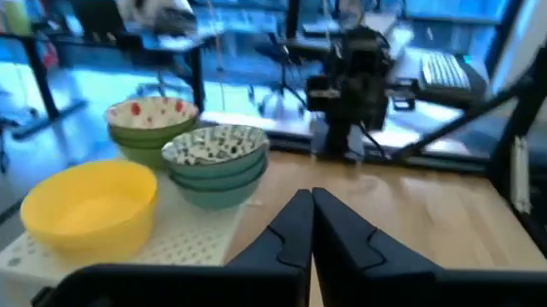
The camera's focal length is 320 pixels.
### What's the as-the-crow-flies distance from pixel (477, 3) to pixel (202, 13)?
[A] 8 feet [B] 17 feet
A

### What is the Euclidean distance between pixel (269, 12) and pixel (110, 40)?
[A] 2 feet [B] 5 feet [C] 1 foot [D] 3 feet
B

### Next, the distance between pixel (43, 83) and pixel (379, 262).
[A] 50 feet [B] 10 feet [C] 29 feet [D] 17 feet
B

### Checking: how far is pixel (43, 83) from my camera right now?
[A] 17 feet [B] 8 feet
B

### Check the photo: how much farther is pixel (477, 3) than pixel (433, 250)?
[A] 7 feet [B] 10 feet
A

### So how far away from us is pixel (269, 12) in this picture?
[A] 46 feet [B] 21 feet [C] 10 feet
C

